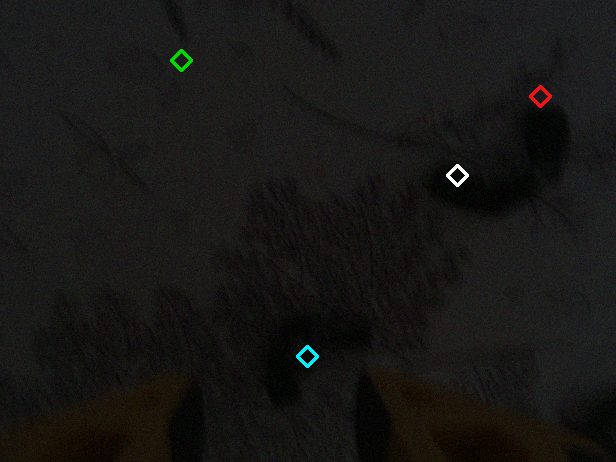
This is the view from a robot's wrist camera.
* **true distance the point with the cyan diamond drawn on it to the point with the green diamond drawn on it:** 6.2 cm
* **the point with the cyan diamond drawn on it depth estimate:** 9.7 cm
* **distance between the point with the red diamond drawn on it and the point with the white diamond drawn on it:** 2.1 cm
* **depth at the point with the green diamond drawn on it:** 8.8 cm
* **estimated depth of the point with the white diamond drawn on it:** 9.2 cm
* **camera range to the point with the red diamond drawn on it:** 9.2 cm
